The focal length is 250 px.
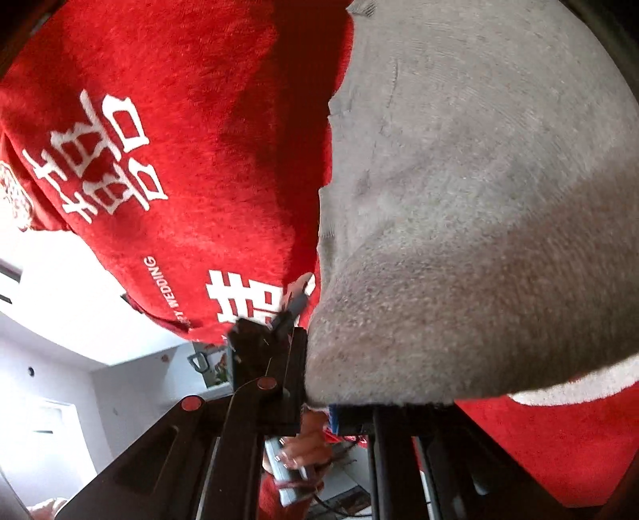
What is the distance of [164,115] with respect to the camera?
0.212 metres

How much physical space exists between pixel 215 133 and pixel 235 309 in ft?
1.769

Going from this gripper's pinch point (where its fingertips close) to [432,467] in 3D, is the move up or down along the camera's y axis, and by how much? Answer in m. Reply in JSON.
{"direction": "down", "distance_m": 0.023}

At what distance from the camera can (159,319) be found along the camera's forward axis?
733 mm

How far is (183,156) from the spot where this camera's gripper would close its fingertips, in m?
0.292

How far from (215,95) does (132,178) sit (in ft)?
0.645

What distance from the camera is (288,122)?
0.847ft

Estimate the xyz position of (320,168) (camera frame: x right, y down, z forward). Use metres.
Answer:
(0.010, -0.147, 0.333)

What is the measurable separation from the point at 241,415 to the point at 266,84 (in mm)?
287

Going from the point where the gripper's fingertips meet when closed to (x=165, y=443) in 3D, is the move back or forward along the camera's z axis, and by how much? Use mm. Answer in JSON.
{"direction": "back", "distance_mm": 75}

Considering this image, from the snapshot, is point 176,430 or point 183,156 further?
point 183,156

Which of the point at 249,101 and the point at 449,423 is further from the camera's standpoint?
the point at 249,101

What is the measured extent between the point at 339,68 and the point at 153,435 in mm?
331

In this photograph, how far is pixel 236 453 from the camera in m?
0.051

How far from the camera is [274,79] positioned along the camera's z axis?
20.5cm

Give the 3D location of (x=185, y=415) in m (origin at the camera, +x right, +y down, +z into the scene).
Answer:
(-0.043, 0.049, 0.064)

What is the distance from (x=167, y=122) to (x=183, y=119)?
2.2cm

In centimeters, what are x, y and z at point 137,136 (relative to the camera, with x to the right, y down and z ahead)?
(-23.2, -17.8, 22.6)

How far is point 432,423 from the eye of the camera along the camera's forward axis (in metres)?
0.060

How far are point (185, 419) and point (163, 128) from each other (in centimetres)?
31.5

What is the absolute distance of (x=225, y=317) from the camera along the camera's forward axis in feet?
2.461

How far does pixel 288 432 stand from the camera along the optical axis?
67 millimetres

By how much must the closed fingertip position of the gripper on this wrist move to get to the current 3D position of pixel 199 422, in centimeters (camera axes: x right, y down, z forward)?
(-3.9, 1.3, -6.5)

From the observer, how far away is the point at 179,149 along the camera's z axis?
0.259m
